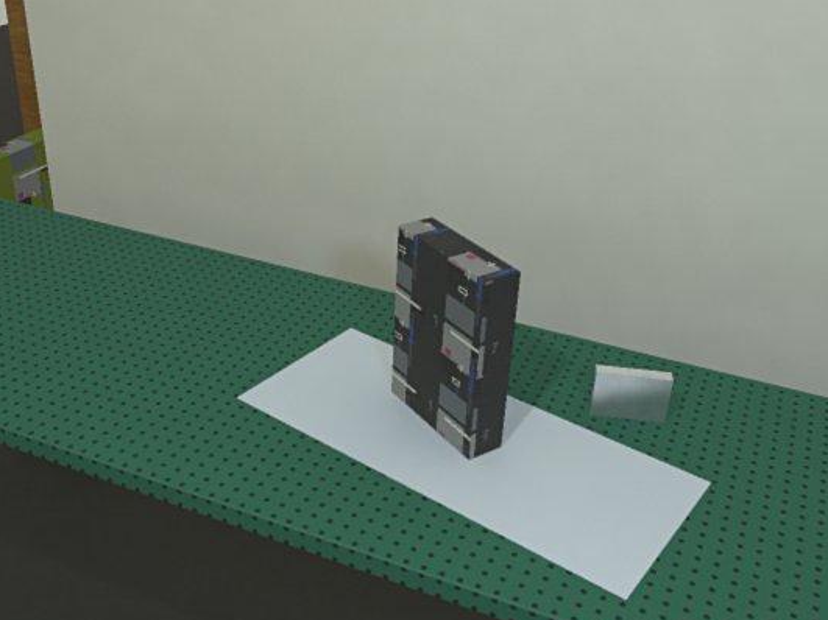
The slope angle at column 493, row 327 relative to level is 90 degrees.
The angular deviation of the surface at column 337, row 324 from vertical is 90 degrees.
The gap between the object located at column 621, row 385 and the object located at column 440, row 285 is 0.15 metres.
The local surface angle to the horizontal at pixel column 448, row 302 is 90 degrees.
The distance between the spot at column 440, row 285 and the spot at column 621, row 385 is 0.29 metres.
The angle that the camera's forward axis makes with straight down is 60 degrees.
